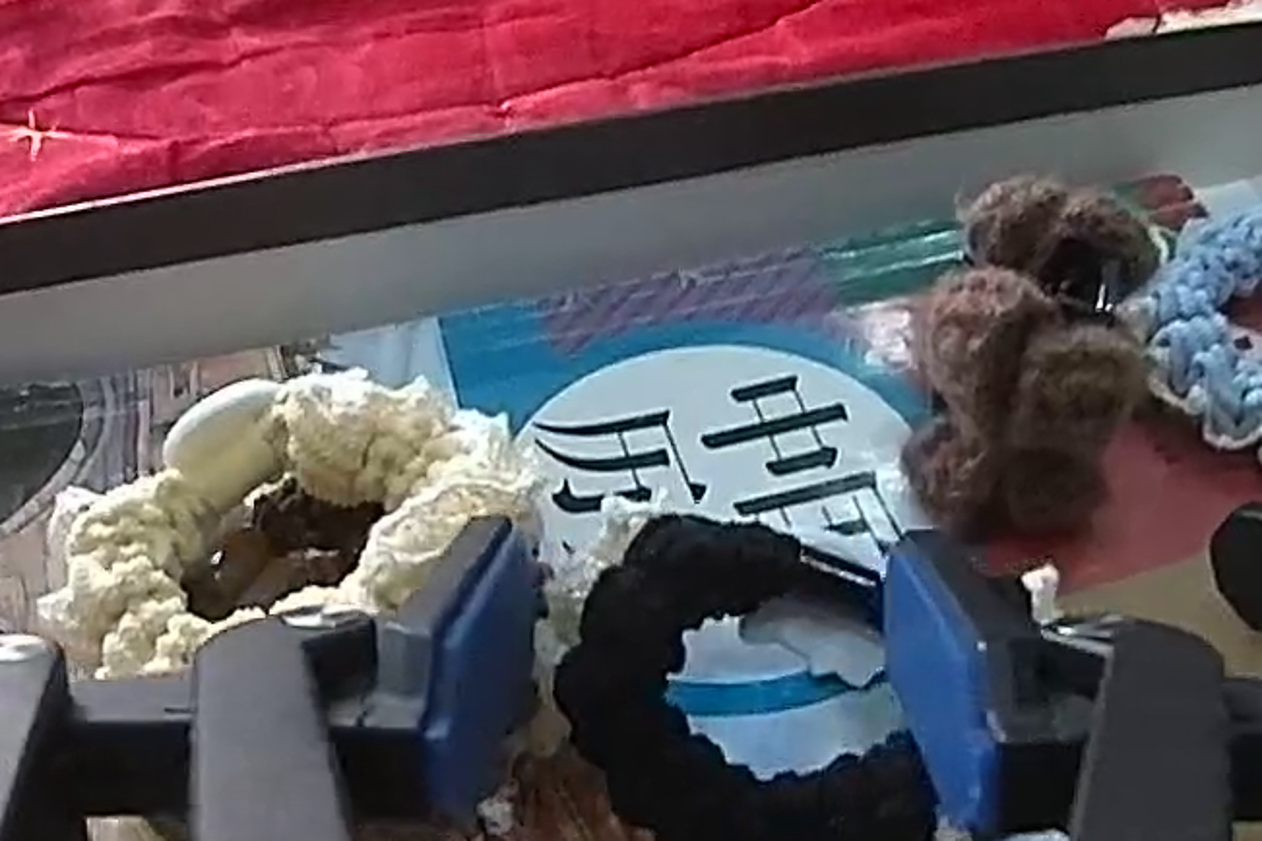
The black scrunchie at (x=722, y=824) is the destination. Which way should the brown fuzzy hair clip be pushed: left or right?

left

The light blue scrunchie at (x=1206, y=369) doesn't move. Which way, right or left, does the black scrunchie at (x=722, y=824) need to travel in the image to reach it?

right

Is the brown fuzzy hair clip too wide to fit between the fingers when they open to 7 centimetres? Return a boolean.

false

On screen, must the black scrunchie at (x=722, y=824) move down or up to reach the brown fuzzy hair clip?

up

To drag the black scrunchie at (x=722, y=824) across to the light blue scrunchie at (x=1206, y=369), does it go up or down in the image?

up

